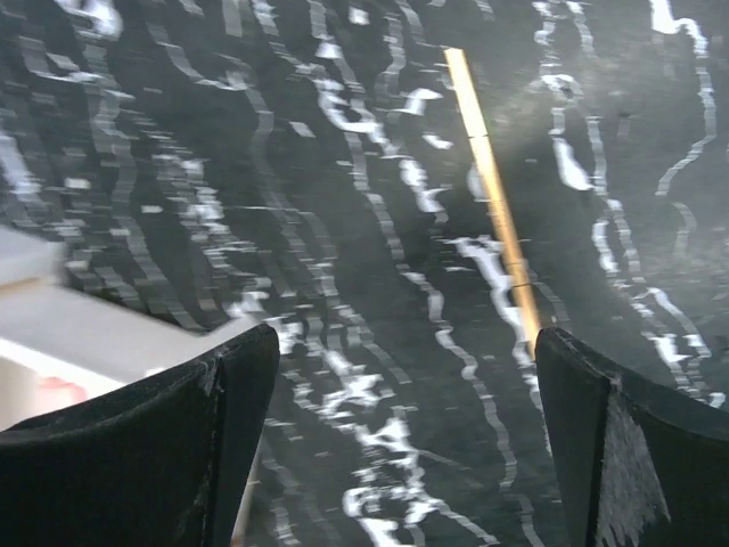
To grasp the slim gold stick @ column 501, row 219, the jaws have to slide right.
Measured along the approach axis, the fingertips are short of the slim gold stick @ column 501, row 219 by 9 cm.
